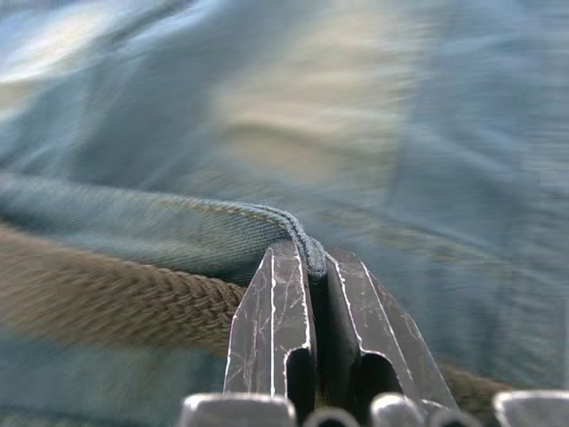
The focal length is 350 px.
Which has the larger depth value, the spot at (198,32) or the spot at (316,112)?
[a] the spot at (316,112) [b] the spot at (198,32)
b
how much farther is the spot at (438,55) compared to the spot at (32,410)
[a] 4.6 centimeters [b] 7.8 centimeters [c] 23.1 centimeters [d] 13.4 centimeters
b
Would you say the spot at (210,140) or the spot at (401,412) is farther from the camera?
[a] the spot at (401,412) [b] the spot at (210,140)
b
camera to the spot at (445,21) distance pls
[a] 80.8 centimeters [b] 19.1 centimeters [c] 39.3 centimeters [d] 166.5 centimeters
b
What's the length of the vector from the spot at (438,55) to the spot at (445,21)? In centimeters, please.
2.8 centimeters
